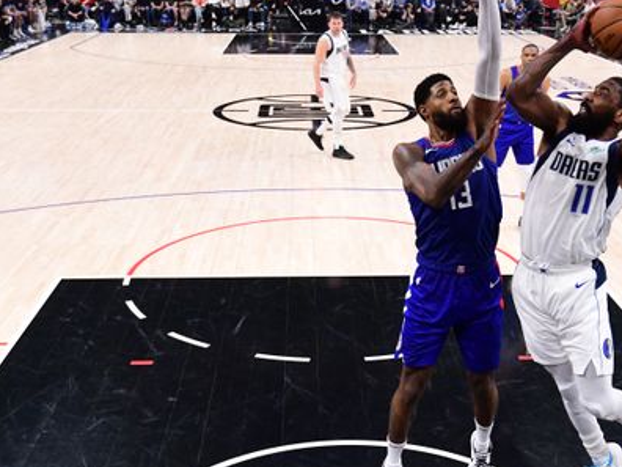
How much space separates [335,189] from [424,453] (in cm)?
509

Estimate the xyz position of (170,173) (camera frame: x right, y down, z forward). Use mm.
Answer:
(-1610, -683, 9962)

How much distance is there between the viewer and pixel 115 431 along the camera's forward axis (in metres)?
4.74

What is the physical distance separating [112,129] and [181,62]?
6.72 meters

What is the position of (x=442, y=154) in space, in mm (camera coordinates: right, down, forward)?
(537, -320, 3493)

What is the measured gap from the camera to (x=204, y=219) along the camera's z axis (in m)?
8.36

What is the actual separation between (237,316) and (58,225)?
9.45 feet

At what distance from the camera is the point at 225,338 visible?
5.82 meters

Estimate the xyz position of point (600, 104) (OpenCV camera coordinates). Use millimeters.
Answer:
(1165, -517, 3411)

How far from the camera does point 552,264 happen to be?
362 centimetres

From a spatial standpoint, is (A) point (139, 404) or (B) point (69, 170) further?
(B) point (69, 170)

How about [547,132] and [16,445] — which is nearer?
[547,132]

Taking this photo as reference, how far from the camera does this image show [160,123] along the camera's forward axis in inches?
497

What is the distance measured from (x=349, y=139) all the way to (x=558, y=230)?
319 inches

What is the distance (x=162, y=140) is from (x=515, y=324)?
22.5ft

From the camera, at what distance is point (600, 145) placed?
11.3 ft

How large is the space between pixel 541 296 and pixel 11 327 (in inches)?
155

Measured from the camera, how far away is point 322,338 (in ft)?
19.0

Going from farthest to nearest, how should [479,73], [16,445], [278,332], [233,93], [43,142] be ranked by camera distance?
1. [233,93]
2. [43,142]
3. [278,332]
4. [16,445]
5. [479,73]

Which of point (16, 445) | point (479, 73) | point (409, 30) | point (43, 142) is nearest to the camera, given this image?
point (479, 73)

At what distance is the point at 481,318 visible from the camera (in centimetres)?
365

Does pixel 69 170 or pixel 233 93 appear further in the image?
pixel 233 93

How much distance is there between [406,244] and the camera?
7.60m
